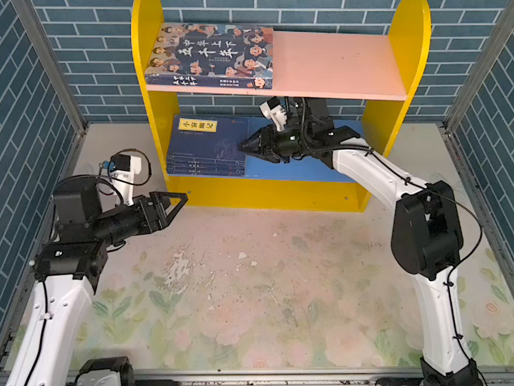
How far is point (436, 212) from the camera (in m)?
0.624
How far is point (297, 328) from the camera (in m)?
0.845
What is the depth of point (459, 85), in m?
1.189
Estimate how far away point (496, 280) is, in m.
0.919
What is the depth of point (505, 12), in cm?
98.0
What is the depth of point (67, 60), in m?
1.116
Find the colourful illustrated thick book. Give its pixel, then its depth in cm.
(194, 55), 75.7 cm
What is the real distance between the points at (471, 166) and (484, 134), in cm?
11.8
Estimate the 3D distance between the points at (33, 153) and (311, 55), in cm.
75.6
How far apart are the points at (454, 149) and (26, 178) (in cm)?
125.2
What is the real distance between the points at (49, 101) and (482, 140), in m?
1.263
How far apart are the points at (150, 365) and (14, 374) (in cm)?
42.0
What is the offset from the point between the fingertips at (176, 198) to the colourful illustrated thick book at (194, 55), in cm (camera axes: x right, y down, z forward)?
3.6, -27.9, -0.3
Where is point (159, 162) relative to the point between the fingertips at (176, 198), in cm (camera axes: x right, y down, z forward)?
-6.8, -7.0, 15.3
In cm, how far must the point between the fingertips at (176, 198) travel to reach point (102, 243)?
19.0
